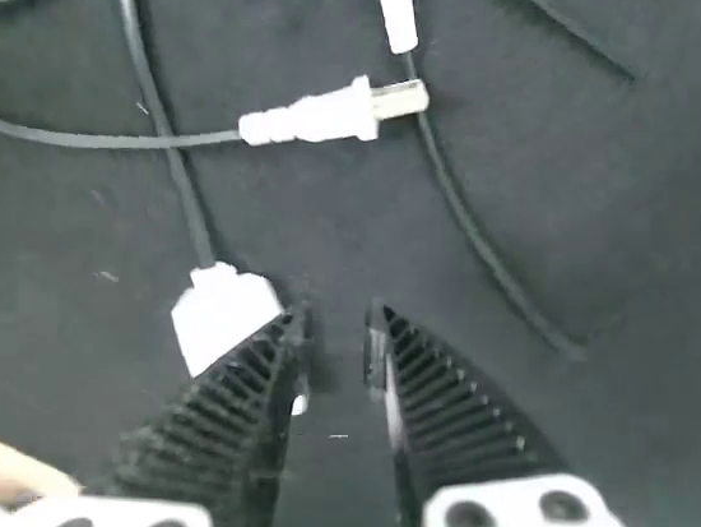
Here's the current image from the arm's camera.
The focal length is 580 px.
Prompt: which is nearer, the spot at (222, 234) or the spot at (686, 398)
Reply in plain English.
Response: The spot at (222, 234) is in front.

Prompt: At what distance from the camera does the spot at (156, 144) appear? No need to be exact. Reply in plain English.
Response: The depth is 180 mm.

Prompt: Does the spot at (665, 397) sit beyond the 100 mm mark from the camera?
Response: Yes

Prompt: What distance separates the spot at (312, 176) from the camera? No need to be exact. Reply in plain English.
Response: I'd estimate 187 mm.

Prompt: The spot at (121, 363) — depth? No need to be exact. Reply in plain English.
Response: The spot at (121, 363) sits about 213 mm away.

